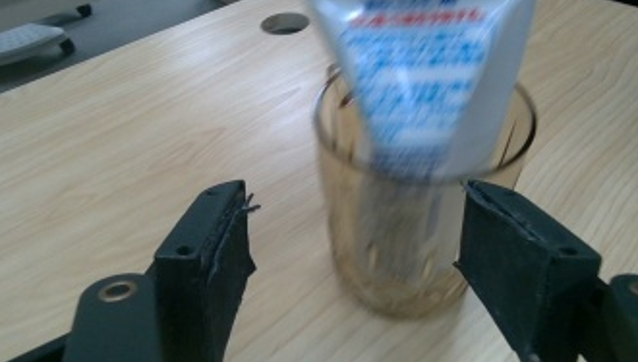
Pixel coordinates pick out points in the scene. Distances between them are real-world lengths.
<question>Say how far point [376, 66] is from point [345, 306].</question>
<answer>approximately 12.3 cm</answer>
<question>Say how far the toothpaste tube at pixel [428, 62] is from point [565, 97].</question>
<answer>approximately 23.6 cm</answer>
<question>Say how far point [335, 248] is from point [493, 33].</question>
<answer>approximately 12.2 cm</answer>
<question>Say how far point [348, 287] is from point [298, 28].</question>
<answer>approximately 29.0 cm</answer>
